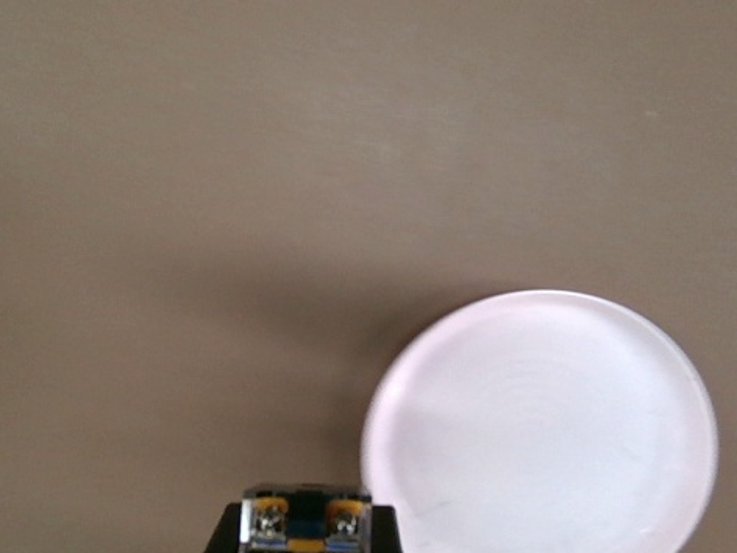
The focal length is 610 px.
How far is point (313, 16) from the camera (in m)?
0.31
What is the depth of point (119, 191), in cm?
33.6
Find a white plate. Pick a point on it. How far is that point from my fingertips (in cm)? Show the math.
Where the fingertips would meet: pixel (313, 542), depth ≈ 16.4 cm
White plate: pixel (542, 436), depth ≈ 33.9 cm
Ahead = object depth - fingertip depth = 33.9 - 16.4 = 17.5 cm
Right of the fingertips ≈ 11.7 cm
Down from the fingertips ≈ 0.4 cm
Straight-line distance = sqrt(ahead^2 + right^2 + down^2) = sqrt(17.5^2 + 11.7^2 + 0.4^2) = 21.1 cm
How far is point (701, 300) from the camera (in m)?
0.32
